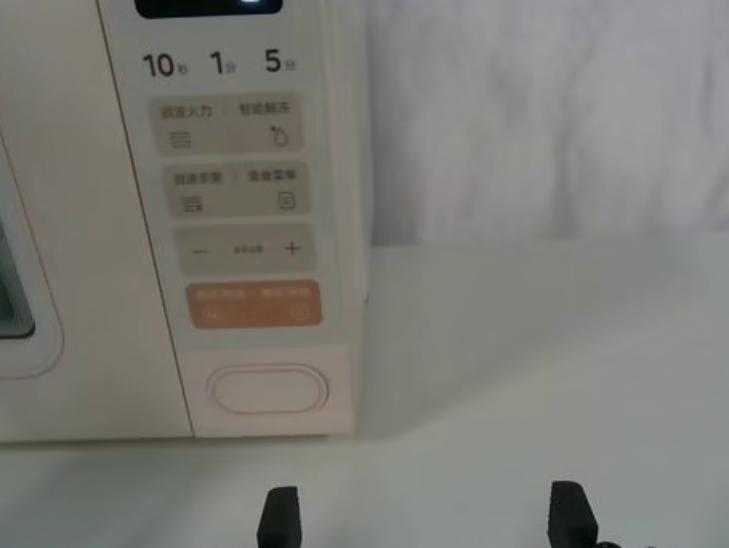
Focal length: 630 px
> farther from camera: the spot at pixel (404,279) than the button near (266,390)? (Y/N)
Y
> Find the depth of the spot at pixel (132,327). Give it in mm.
About 288 mm
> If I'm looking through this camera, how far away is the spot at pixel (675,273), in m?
About 0.484 m
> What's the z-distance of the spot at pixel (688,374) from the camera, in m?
About 0.363 m
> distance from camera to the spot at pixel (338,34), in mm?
About 246 mm
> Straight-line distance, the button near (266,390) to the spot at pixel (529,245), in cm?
About 31.8 cm
